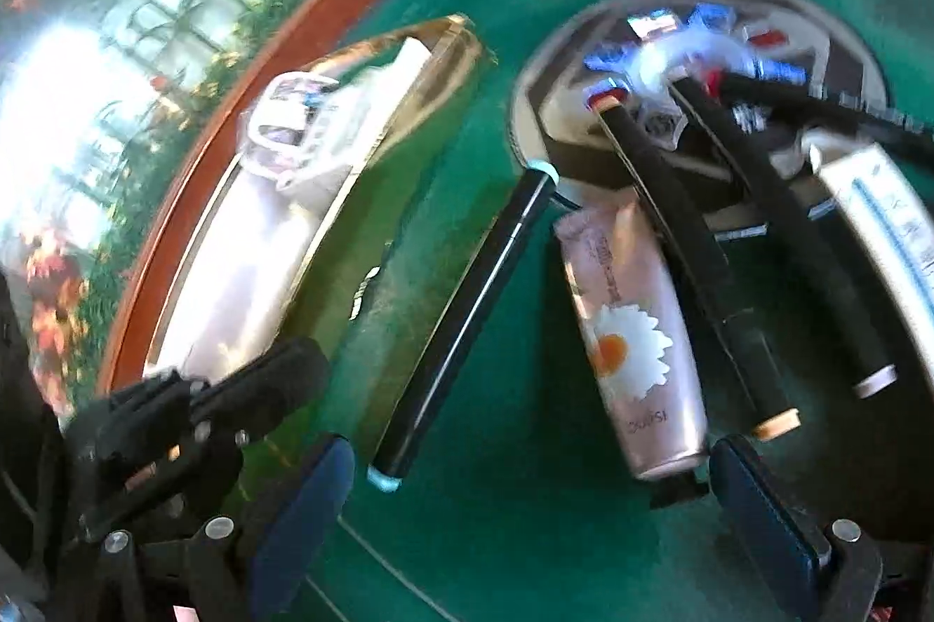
Set the gripper width for the daisy-printed tube at pixel (636, 341): how wide is it in centimeters? Format: JSON
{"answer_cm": 3.1}

